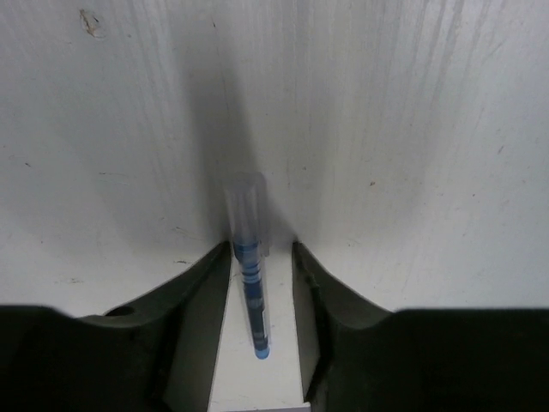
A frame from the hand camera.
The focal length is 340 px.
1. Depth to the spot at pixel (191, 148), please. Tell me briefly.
Close to 0.113 m.
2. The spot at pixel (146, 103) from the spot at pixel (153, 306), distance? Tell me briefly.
~0.061 m
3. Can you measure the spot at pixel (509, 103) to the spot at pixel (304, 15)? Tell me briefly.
Straight line: 0.072 m.
